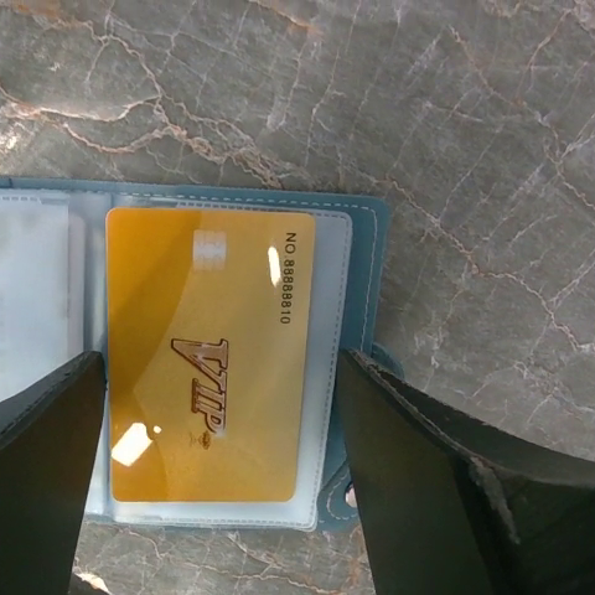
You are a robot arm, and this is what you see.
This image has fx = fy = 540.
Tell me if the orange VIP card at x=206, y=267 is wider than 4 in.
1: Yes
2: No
2

